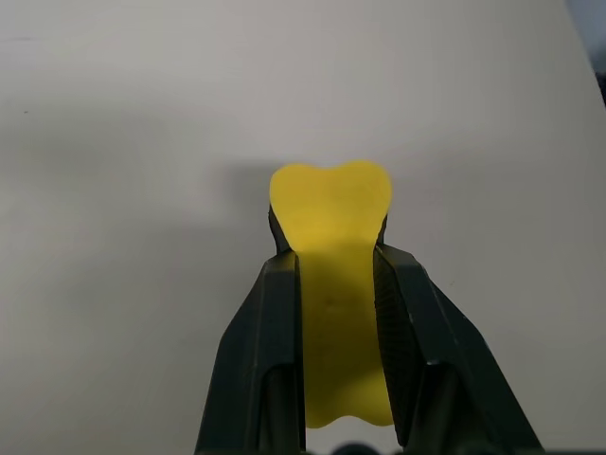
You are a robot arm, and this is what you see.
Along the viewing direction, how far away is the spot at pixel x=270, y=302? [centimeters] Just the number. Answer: 7.1
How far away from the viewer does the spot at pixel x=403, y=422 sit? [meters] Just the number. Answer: 0.070
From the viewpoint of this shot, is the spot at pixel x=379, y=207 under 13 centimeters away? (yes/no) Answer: yes
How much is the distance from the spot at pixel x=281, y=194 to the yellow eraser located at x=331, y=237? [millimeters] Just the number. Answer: 19
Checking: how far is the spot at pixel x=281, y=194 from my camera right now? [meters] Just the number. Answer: 0.103
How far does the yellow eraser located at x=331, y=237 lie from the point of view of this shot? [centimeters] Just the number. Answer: 9.7
